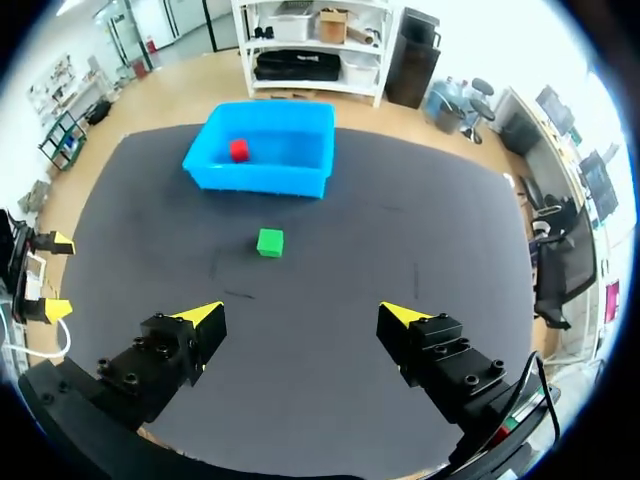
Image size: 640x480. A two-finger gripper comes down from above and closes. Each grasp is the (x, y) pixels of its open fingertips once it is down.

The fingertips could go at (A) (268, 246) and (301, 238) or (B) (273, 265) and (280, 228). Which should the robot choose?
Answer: B

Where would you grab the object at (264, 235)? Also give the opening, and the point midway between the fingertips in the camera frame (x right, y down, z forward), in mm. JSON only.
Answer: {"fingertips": [[254, 244], [290, 247]], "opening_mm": 52, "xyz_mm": [-51, 18, 296]}

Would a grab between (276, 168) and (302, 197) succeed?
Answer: Yes

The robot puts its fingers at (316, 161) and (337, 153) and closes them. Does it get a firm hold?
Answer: No

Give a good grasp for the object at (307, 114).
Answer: [[315, 153], [339, 159]]

